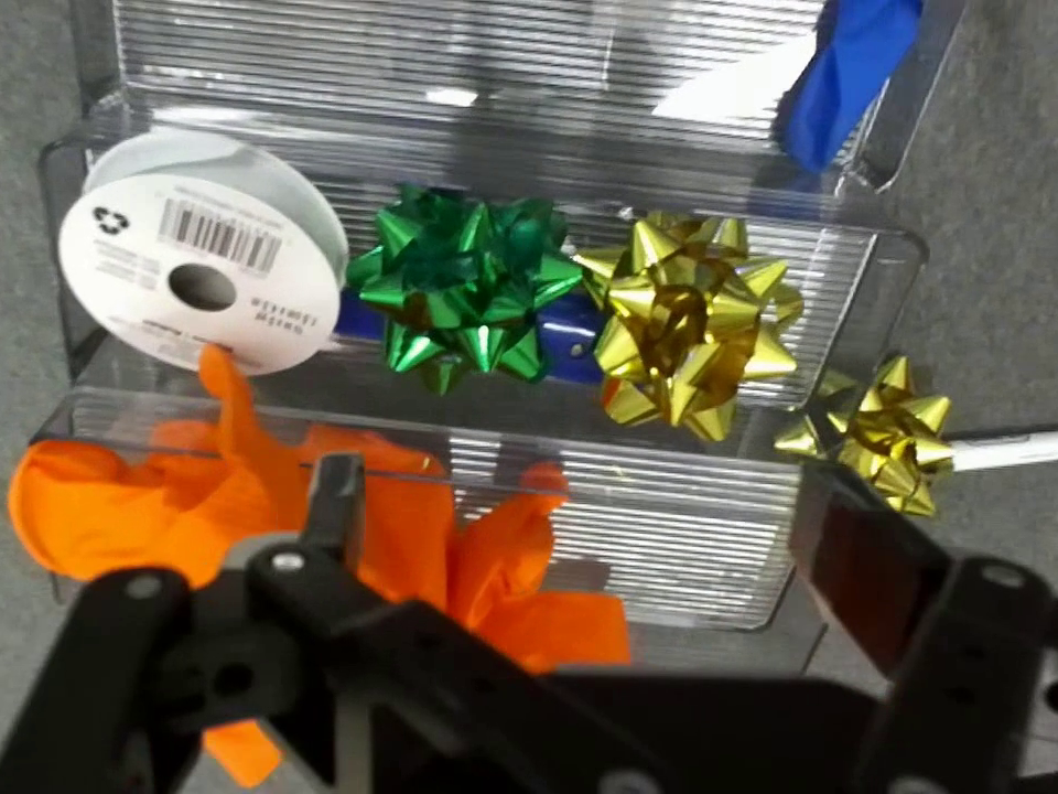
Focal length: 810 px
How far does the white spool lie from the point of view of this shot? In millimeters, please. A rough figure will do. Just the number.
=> 221
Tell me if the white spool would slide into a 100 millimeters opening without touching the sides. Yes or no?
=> yes
